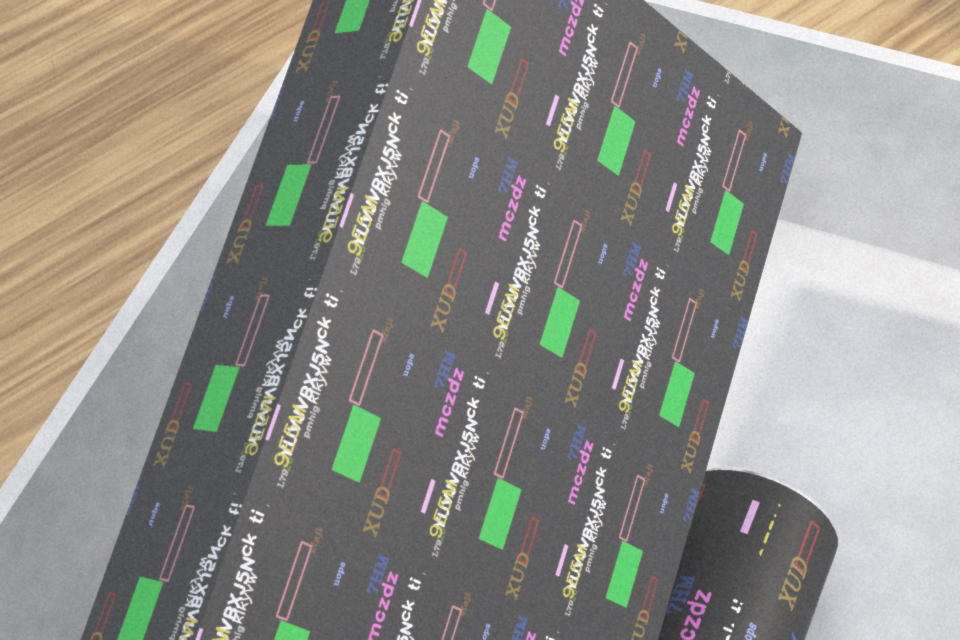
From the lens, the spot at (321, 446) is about 536 millimetres away.
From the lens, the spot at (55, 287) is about 881 millimetres away.
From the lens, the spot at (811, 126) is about 821 millimetres away.
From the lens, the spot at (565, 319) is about 606 millimetres away.
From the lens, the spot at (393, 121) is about 550 millimetres away.
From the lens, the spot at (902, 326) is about 836 millimetres away.
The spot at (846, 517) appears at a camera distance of 778 millimetres.
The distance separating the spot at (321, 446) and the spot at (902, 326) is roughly 383 millimetres.
